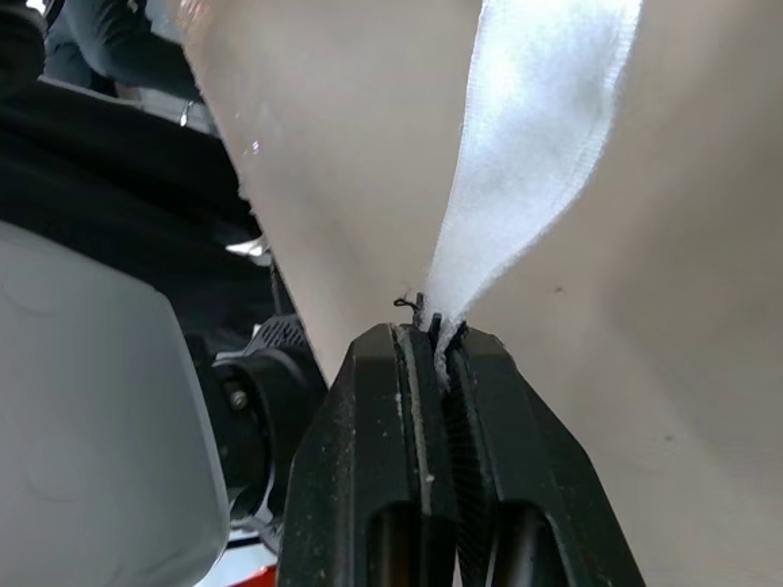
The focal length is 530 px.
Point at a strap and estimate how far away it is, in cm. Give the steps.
Location: (548, 121)
Edges: (462, 141), (593, 166)
Size in the image = sqrt((593 - 462)**2 + (166 - 141)**2) = 133 px
Actual size ~ 1.9 cm
Distance = focal length * actual size / size in the image = 530 * 1.9 / 133 = 7.6 cm
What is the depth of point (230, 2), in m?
0.243
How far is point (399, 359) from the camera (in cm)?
7.4
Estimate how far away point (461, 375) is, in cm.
7.1
